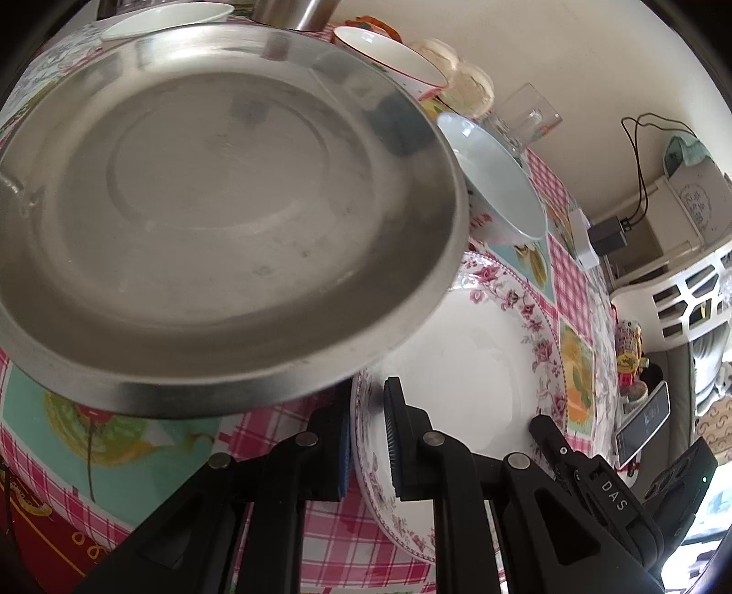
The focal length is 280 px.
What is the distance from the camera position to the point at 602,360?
30.2 cm

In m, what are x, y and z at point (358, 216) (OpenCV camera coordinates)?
(-0.003, -0.046, 0.127)

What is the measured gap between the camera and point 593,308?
12.91 inches

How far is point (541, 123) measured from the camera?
0.904ft

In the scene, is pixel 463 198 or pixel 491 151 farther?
pixel 491 151

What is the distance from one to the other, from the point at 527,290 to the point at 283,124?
0.187 metres

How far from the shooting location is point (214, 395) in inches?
1.98

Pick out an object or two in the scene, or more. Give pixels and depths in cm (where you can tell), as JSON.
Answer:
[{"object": "pale blue bowl", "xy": [494, 182], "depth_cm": 20.3}, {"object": "white basket", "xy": [676, 301]}, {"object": "red-trimmed white bowl", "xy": [389, 55]}, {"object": "large steel plate", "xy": [219, 205], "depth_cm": 9.6}]

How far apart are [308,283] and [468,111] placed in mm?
375

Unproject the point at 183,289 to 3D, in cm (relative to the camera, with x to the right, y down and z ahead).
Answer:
(-6.3, -0.9, 8.2)

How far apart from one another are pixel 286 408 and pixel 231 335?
0.156 ft

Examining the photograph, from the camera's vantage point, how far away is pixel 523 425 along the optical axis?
166 millimetres

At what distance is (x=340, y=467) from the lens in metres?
0.069

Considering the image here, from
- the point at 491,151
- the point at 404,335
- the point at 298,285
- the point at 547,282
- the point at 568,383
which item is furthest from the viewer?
the point at 547,282

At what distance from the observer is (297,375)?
0.061m

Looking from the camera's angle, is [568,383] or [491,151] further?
[568,383]

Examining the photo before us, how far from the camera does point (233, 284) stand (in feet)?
0.300

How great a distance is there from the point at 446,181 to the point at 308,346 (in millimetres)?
106
